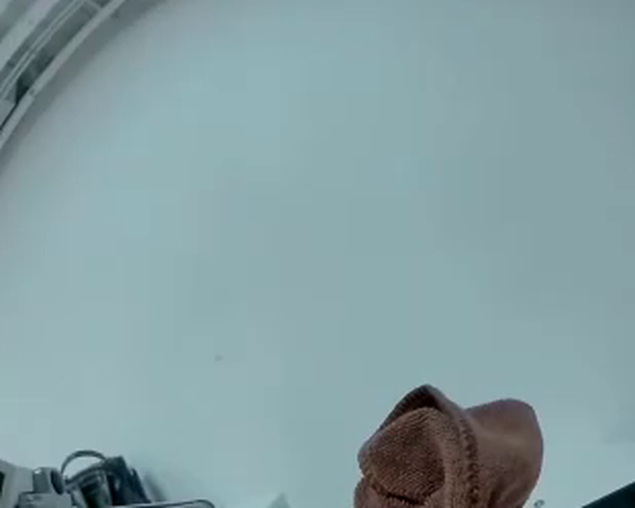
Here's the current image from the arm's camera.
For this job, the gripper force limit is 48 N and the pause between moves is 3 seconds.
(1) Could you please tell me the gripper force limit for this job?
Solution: The gripper force limit is 48 N.
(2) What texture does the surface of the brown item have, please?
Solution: A fine, woven or knitted-looking texture
(3) Which has the lower depth value, the point at (x=184, y=211) or the point at (x=470, y=494)?
Solution: point at (x=470, y=494)
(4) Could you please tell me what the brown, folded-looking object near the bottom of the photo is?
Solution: It looks like a bunched-up piece of brown cloth.
(5) Work out how far the point at (x=323, y=380) is from the camera's viewpoint. (in mm)
Solution: 656
(6) the depth at the cloth seen at (x=448, y=486) (mm)?
Solution: 66
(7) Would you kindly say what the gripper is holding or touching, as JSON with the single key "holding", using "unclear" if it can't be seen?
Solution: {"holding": "unclear"}
